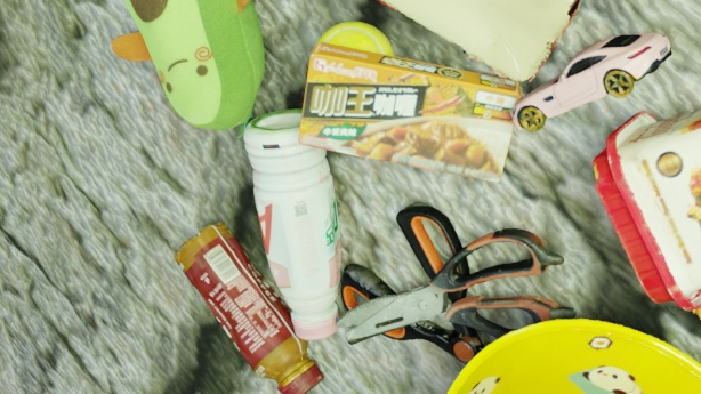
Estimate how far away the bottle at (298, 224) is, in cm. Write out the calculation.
Endpoints: (279, 111), (320, 339)
Actual size ≈ 19.7 cm
Size in pixels = √((320 - 279)² + (339 - 111)²) = 232 px
Focal length ≈ 1050 px
Distance = focal length · actual size / size in pixels = 1050 · 19.7 / 232 = 89.2 cm
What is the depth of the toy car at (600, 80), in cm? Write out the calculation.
Endpoints: (515, 106), (671, 47)
Actual size ≈ 11.1 cm
Size in pixels = √((671 - 515)² + (106 - 47)²) = 167 px
Distance = focal length · actual size / size in pixels = 1050 · 11.1 / 167 = 69.8 cm
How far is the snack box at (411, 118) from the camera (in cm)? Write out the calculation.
Endpoints: (305, 92), (513, 133)
Actual size ≈ 15.5 cm
Size in pixels = √((513 - 305)² + (133 - 92)²) = 212 px
Distance = focal length · actual size / size in pixels = 1050 · 15.5 / 212 = 76.8 cm
